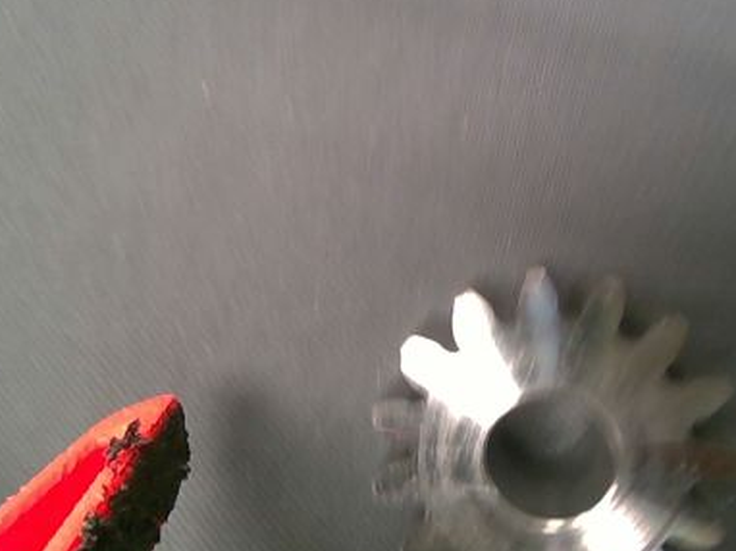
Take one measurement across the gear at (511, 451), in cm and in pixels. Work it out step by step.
True size ≈ 4.2 cm
Edges: (392, 445), (692, 461)
Apparent size = √((692 - 392)² + (461 - 445)²) = 300 px
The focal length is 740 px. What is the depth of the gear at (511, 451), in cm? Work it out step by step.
Distance from the camera = focal length · true size / apparent size = 740 · 4.2 / 300 = 10.4 cm
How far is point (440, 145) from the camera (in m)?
0.110
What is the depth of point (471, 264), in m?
0.110
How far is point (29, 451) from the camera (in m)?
0.112
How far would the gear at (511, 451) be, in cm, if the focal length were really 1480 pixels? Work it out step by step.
Distance from the camera = focal length · true size / apparent size = 1480 · 4.2 / 300 = 20.7 cm
